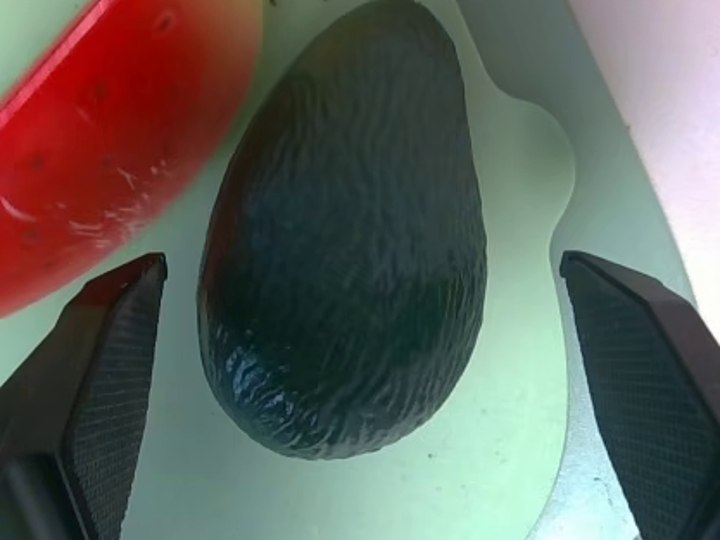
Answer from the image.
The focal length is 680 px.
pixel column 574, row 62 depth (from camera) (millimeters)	145
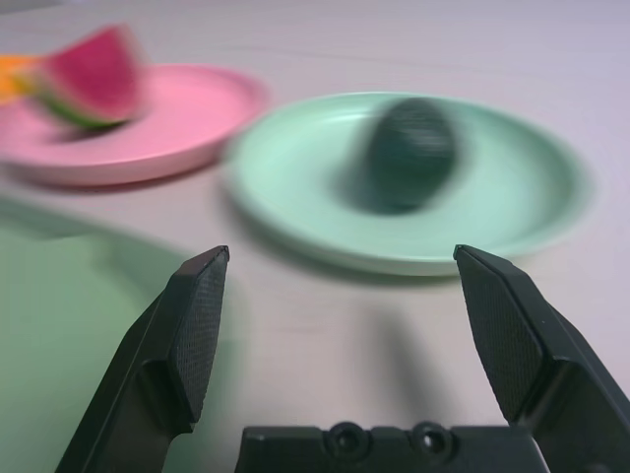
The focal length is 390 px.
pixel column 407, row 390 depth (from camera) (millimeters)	140
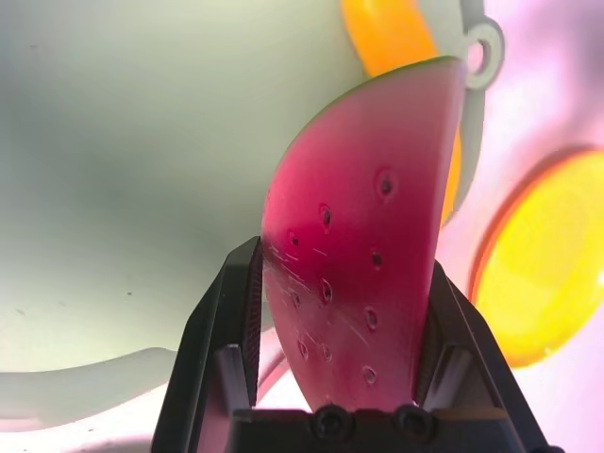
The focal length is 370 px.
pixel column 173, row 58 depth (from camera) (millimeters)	146
